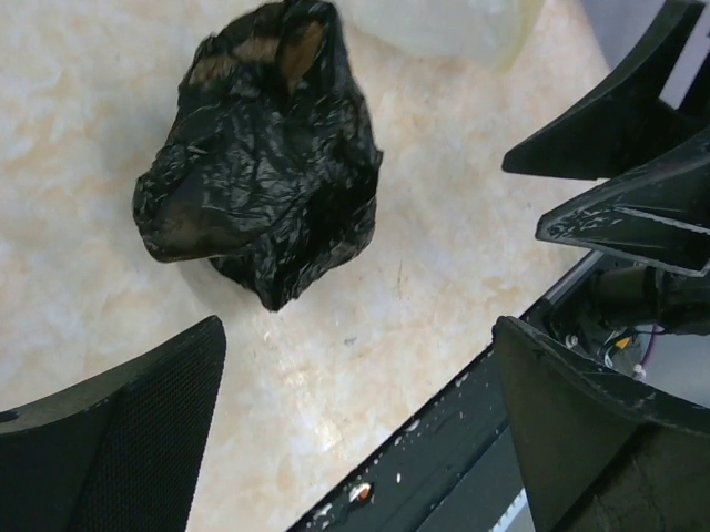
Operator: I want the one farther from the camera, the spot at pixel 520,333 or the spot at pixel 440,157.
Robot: spot at pixel 440,157
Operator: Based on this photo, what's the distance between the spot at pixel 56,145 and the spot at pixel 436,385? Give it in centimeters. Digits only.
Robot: 31.4
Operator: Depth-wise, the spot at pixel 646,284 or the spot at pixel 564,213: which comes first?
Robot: spot at pixel 564,213
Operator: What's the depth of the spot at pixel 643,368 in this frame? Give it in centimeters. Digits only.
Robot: 55.2
